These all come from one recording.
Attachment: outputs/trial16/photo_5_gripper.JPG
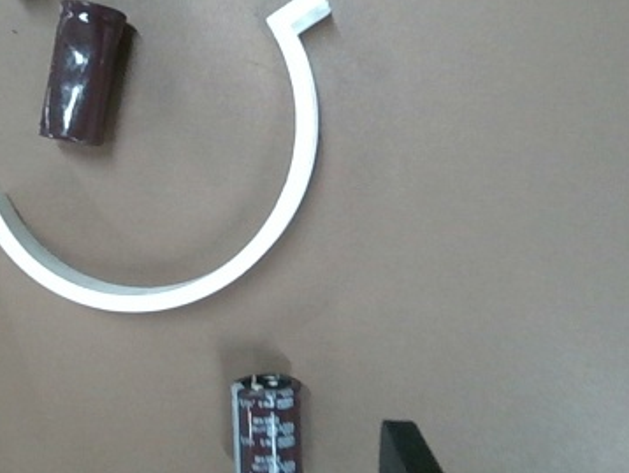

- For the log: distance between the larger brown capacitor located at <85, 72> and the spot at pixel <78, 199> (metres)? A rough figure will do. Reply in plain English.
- About 0.06 m, straight-line.
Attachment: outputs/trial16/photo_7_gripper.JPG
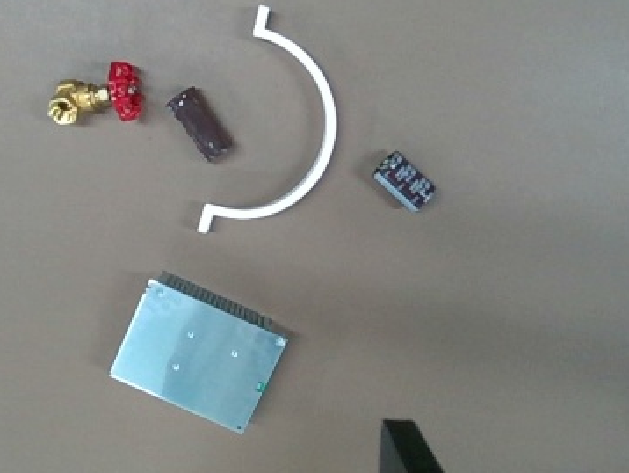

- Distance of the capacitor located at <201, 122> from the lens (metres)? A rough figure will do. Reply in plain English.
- Roughly 0.57 m from the viewpoint.
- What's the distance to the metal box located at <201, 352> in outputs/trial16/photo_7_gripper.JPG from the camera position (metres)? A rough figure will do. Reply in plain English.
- The depth is 0.59 m.
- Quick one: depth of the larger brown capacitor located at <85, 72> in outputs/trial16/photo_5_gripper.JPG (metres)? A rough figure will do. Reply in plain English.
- 0.28 m from the camera.
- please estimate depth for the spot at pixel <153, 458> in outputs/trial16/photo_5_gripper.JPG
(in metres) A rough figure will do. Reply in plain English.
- Approximately 0.32 m.
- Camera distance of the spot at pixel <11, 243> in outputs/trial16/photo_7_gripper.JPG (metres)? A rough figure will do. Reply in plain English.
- About 0.60 m from the camera.
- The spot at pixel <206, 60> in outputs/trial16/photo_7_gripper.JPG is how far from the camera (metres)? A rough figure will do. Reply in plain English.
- 0.58 m or so.
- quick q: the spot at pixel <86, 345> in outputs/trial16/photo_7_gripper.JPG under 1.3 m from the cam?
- Yes
